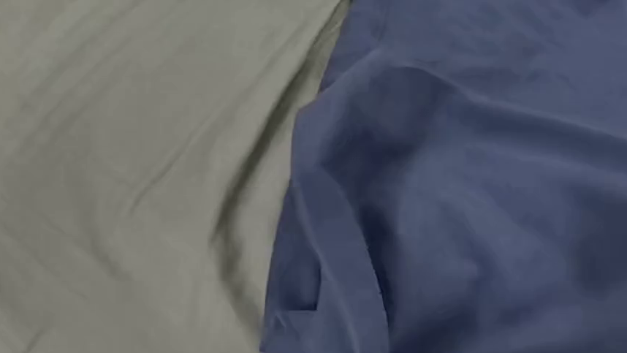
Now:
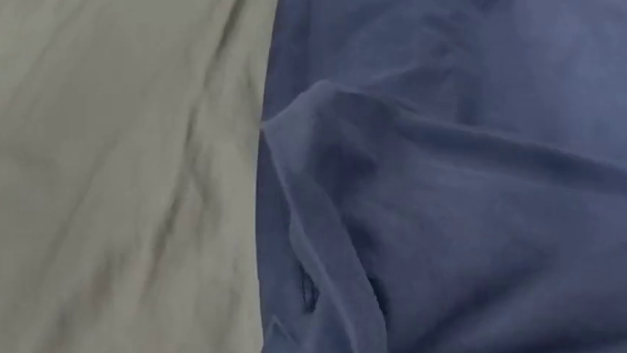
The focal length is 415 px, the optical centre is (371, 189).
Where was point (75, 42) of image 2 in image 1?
[71, 87]
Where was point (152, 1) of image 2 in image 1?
[178, 46]
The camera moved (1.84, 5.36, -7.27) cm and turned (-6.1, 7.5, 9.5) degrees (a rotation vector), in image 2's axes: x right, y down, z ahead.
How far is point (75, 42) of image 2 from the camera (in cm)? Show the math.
Same point in image 1: (71, 87)
Lens distortion: too large to triangulate
Depth by eye ~ 20.4 cm
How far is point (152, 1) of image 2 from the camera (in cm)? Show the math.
Same point in image 1: (178, 46)
Lens distortion: too large to triangulate
Depth by eye ~ 22.3 cm
